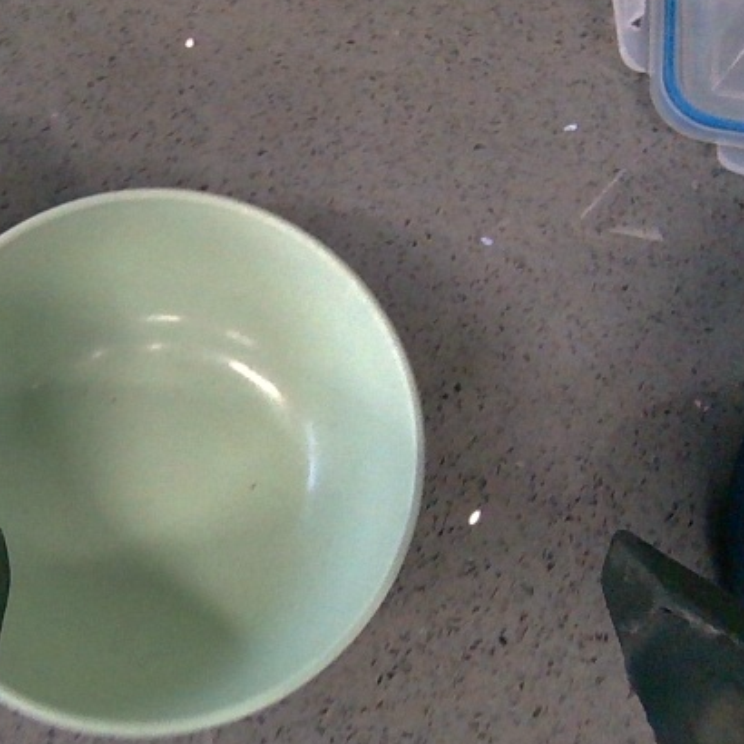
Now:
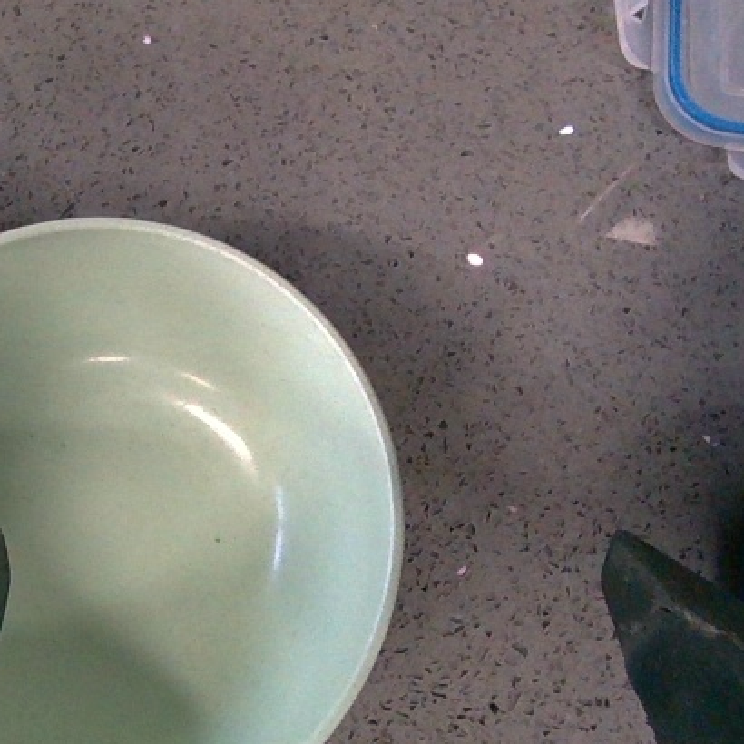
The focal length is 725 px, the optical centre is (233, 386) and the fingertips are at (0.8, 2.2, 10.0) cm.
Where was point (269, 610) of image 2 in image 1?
[300, 545]
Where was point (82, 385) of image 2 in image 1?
[133, 344]
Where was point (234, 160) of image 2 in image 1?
[269, 150]
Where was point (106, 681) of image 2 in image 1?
[152, 606]
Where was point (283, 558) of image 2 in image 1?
[313, 500]
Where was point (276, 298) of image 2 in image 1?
[313, 261]
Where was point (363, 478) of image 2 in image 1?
[390, 418]
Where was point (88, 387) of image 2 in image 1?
[138, 345]
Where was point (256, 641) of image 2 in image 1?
[289, 570]
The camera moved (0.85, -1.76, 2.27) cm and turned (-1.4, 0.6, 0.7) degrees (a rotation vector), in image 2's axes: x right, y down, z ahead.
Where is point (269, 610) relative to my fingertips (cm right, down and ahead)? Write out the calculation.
In image 1: (300, 545)
Lens distortion: small
With the camera's turn undone = (300, 545) rotated by (1.4, -0.6, -0.7) degrees = (294, 526)
Disparity in y = 526 - 610 = -84 px
Pixels from centre = 526 - 386 = 140 px
Depth = (focal length × move down - pixels from centre × move ahead) / disparity = (725 × (-1.76) - 140 × 2.27) / (-84) = (-1276 - 317.8) / (-84) = -1593.8 / (-84) = 19.0 cm
Right of the camera = (x - centre x) × depth / focal length = (269 - 233) × 19.0 / 725 = 0.9 cm
Down from the camera = (y - centre y) × depth / focal length = (610 - 386) × 19.0 / 725 = 5.9 cm
Offset = (right, down, depth) - fingertips = (0.9, 5.9, 19.0) - (0.8, 2.2, 10.0) = (0.1, 3.7, 9.0) cm
Would the fingertips close on that exact spot? no
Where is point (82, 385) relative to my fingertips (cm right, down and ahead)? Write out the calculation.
In image 1: (133, 344)
Lens distortion: small
With the camera's turn undone = (133, 344) rotated by (1.4, -0.6, -0.7) degrees = (124, 327)
Disparity in y = 327 - 385 = -58 px
Pixels from centre = 327 - 386 = -59 px
Depth = (focal length × move down - pixels from centre × move ahead) / disparity = (725 × (-1.76) - (-59) × 2.27) / (-58) = (-1276 - (-133.93)) / (-58) = -1142.07 / (-58) = 19.7 cm
Right of the camera = (x - centre x) × depth / focal length = (82 - 233) × 19.7 / 725 = -4.1 cm
Down from the camera = (y - centre y) × depth / focal length = (385 - 386) × 19.7 / 725 = 0.0 cm
Offset = (right, down, depth) - fingertips = (-4.1, 0.0, 19.7) - (0.8, 2.2, 10.0) = (-4.9, -2.2, 9.7) cm
Would the fingertips close on that exact spot? no
